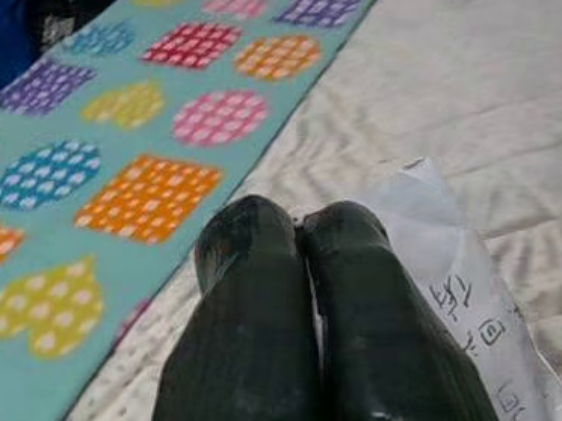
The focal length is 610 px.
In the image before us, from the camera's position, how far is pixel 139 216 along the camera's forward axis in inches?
26.43

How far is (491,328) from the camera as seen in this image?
0.114 m

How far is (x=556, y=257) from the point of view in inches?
22.06

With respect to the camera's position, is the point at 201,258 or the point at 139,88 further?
the point at 139,88

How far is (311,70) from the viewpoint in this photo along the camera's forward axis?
86.1 cm

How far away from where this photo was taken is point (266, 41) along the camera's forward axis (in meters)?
0.939

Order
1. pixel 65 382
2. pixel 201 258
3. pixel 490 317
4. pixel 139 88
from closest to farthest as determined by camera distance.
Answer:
pixel 201 258, pixel 490 317, pixel 65 382, pixel 139 88

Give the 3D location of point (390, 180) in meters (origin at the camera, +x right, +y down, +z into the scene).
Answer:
(0.023, -0.006, 0.131)

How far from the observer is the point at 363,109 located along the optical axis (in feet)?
2.541

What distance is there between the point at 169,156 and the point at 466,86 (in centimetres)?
38.4

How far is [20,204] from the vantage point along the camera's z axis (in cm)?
71.3

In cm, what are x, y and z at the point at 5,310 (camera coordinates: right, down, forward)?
(-27.2, 9.9, 58.7)

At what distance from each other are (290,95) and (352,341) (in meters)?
0.771

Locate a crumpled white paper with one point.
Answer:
[475, 341]

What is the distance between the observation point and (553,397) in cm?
11.4

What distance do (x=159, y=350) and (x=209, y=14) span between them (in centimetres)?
67.7

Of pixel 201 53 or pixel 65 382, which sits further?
pixel 201 53

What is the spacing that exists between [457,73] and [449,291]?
0.751m
